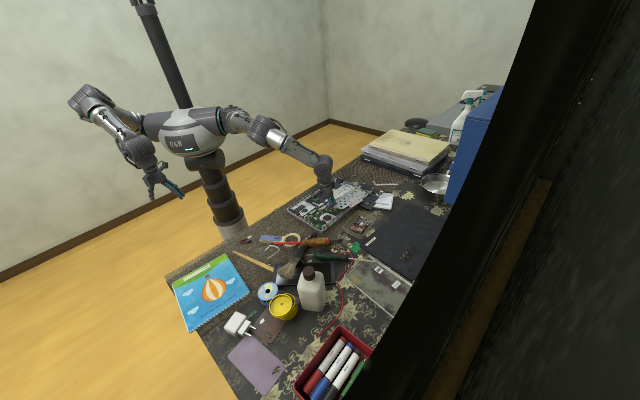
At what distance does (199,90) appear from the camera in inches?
92.05

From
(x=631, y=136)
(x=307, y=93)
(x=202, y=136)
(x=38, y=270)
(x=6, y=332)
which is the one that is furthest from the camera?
(x=307, y=93)

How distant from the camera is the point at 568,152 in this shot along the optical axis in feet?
6.666

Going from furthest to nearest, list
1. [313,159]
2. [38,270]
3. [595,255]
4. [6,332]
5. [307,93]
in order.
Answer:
[307,93]
[38,270]
[6,332]
[313,159]
[595,255]

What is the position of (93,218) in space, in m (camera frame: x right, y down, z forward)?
(-1.925, 0.157, 2.125)

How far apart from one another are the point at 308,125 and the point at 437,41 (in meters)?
1.771

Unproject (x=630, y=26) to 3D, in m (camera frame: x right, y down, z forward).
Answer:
(1.913, -1.069, 1.540)

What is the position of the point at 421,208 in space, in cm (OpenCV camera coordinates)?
(38.5, 3.2, 94.8)

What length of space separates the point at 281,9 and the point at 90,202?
2559 mm

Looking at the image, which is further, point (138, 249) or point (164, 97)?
point (164, 97)

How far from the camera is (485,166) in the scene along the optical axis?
0.83 inches

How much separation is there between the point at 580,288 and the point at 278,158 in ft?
9.489

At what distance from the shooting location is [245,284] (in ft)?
2.448

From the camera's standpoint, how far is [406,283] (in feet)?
2.323

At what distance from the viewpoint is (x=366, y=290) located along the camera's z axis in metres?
0.702

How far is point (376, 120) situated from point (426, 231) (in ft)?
8.529

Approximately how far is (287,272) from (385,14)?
110.22 inches

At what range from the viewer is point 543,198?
2.043m

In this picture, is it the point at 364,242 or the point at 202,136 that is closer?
the point at 364,242

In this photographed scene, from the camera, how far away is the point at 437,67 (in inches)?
94.27

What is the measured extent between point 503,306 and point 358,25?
2.912 metres

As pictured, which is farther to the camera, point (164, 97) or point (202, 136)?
point (164, 97)

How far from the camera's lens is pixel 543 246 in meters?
0.849
